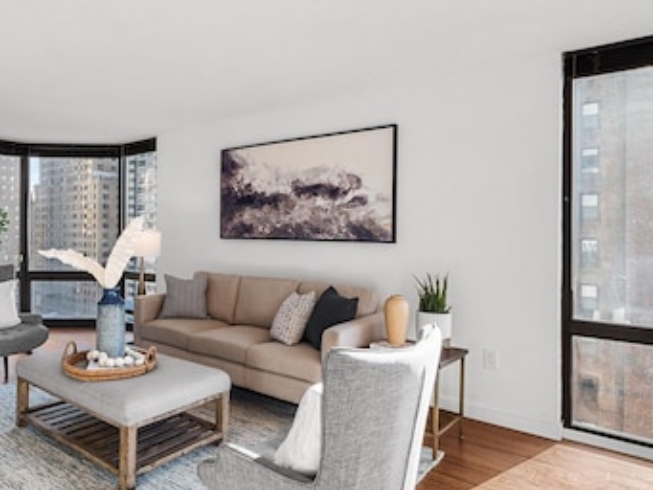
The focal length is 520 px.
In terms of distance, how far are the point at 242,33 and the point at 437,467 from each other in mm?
2717

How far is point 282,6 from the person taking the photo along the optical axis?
263cm

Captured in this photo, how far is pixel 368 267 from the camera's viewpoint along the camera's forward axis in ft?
14.4

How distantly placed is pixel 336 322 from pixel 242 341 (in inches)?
28.0

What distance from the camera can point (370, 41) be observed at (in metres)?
3.23

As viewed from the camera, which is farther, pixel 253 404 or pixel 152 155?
pixel 152 155

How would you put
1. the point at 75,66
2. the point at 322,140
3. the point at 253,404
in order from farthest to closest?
1. the point at 322,140
2. the point at 253,404
3. the point at 75,66

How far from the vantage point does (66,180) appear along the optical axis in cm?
626

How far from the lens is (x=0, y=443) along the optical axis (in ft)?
9.26

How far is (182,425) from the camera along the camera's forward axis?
319 cm

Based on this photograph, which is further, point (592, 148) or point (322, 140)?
point (322, 140)

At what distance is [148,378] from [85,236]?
13.8 feet

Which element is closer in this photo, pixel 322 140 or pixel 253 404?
pixel 253 404

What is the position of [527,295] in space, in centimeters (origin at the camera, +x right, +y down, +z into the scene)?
(126, 33, 381)

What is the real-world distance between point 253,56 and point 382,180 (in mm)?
1488

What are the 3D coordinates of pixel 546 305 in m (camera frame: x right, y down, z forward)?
(1.36, 0.38, 3.76)

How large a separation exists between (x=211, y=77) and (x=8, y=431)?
2828 mm

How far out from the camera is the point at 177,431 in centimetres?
309

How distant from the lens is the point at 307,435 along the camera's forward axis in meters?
1.73

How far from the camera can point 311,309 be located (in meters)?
3.98

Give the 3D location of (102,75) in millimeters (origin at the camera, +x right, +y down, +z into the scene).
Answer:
(-1648, -1251, 3544)

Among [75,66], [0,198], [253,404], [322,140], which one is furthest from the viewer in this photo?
[0,198]

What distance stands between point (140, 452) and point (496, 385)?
8.01ft
